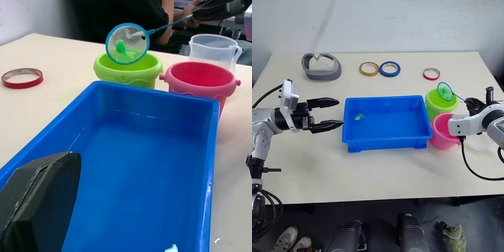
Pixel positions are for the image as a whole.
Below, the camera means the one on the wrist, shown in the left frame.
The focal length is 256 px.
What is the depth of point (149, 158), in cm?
35.7
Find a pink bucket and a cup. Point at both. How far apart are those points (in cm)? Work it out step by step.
Pink bucket: pixel (199, 78), depth ≈ 48.0 cm
Cup: pixel (212, 49), depth ≈ 47.5 cm
Difference in the image plane ≈ 5.9 cm
Depth difference = 48.0 − 47.5 = 0.5 cm
Total distance = √(difference in the image plane² + depth difference²) = √(5.9² + 0.5²) = 5.9 cm
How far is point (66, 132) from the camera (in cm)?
32.9
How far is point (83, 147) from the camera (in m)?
0.36
